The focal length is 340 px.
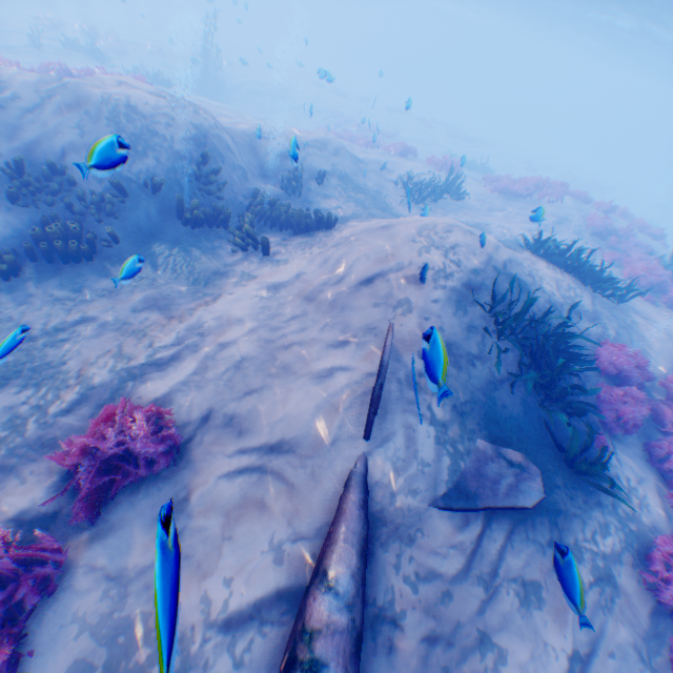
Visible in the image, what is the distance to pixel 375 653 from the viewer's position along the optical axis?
157 inches

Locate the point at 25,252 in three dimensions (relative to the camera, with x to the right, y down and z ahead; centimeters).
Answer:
(-669, -180, 725)

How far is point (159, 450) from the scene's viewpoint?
4.58m

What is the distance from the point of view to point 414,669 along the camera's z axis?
398 centimetres

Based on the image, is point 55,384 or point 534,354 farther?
point 534,354

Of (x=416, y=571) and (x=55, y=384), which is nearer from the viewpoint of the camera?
(x=416, y=571)

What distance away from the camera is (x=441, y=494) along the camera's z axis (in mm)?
4859

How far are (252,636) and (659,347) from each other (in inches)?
467

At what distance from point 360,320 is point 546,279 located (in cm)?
594

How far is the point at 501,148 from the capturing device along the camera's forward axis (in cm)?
4456

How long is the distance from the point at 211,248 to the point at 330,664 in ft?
26.5

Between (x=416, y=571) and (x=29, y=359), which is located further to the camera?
(x=29, y=359)

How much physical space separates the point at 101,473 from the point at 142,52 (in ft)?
127

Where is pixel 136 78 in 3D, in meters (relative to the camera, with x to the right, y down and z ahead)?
(-8.46, -10.90, 14.21)

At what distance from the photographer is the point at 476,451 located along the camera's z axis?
530 cm

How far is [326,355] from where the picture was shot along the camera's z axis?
582cm

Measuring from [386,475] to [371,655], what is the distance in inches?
78.4

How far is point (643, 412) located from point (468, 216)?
419 inches

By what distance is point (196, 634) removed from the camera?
3.83m

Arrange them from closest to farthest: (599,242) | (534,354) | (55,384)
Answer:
(55,384)
(534,354)
(599,242)

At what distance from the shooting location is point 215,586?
4.09 meters

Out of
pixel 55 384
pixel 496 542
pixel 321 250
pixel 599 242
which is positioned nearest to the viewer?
pixel 496 542

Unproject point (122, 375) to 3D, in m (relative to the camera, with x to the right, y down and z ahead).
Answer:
(-3.52, 0.65, 5.53)
